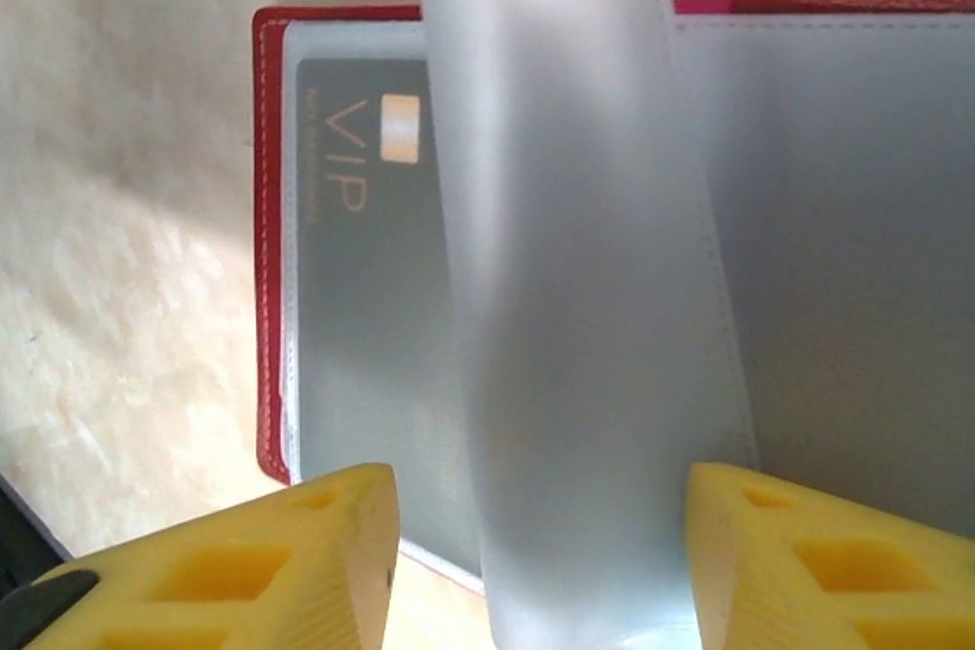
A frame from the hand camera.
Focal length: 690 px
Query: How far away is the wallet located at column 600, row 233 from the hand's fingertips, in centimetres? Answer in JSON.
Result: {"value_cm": 3.7}
